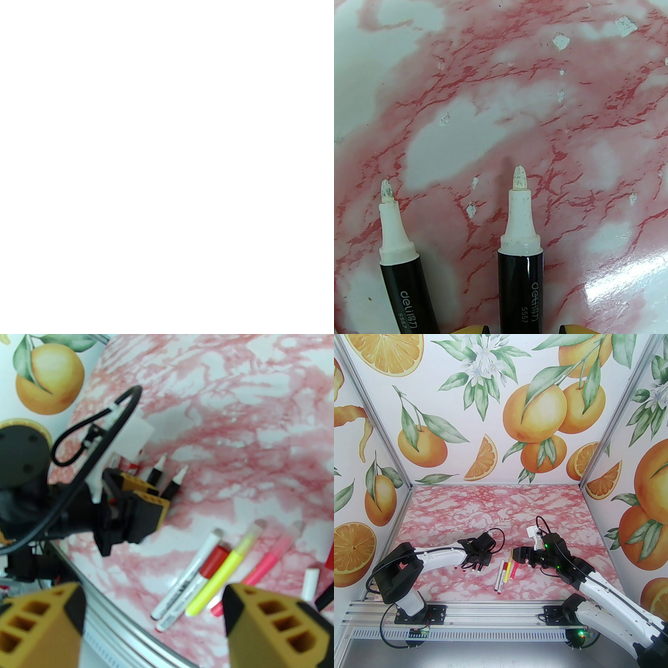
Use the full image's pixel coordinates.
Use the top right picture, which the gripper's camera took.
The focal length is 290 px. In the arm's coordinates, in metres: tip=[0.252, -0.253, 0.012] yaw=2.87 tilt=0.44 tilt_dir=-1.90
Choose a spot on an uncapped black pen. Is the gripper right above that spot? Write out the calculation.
Uncapped black pen: pixel (520, 274)
Spot straight below the gripper: (508, 327)
Gap right in the picture ≈ 0.004 m
Gap up in the picture ≈ 0.022 m
Picture right, in the arm's axes = (cos(yaw), sin(yaw)) = (cos(2.87), sin(2.87)) = (-0.963, 0.268)
Picture up, in the arm's axes = (-sin(yaw), cos(yaw)) = (-0.268, -0.963)
Move = gap right × picture right + gap up × picture up = 0.004 × (-0.963, 0.268) + 0.022 × (-0.268, -0.963) = (-0.010, -0.020) m
New position = tip + move = (0.252, -0.253) + (-0.010, -0.020) = (0.242, -0.273) m
Distance to move = √((-0.010)² + (-0.020)²) = 0.022 m
Lined up (within 0.02 m)? 0.022 ≥ 0.02, so no
